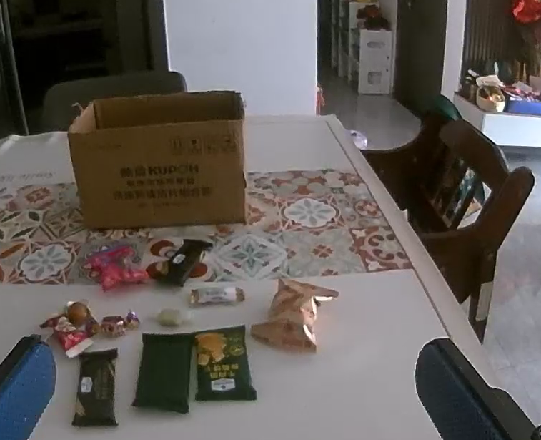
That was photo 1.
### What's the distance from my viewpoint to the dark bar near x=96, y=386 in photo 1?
0.352 m

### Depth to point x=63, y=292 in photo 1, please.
0.472 m

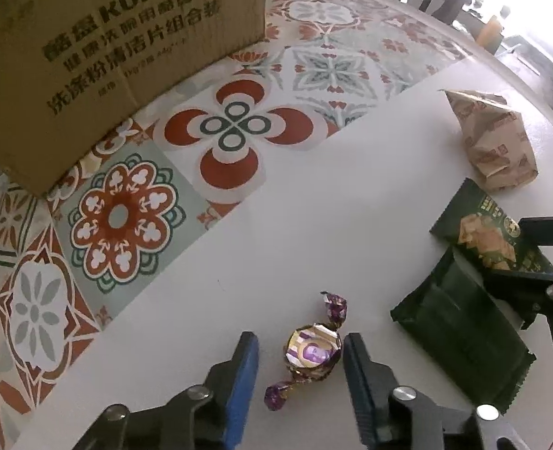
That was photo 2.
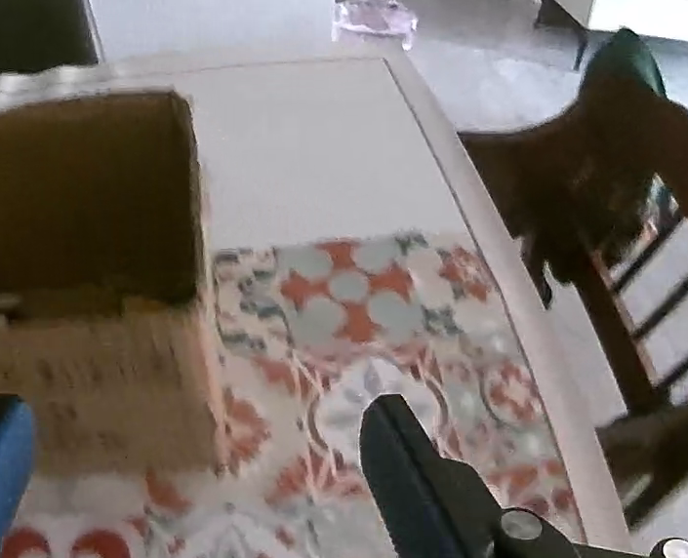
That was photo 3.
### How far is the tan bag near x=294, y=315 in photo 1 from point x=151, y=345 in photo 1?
0.141 m

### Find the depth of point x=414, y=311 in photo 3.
0.397 m

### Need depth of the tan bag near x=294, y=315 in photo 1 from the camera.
0.409 m

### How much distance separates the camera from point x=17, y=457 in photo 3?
0.100 m

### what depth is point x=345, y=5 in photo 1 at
3.777 m

